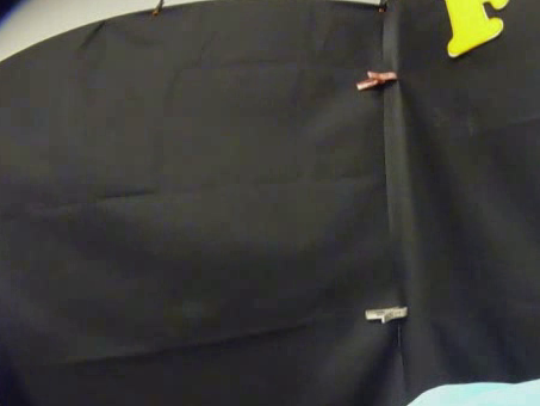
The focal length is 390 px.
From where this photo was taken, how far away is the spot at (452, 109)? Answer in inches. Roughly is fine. 34 in.
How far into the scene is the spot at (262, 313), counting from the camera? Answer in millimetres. 901 mm.
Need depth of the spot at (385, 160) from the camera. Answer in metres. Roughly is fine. 1.04 m.
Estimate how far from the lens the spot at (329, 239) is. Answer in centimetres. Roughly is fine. 97 cm.
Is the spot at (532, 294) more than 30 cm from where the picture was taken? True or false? True.
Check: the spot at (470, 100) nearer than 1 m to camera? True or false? True.
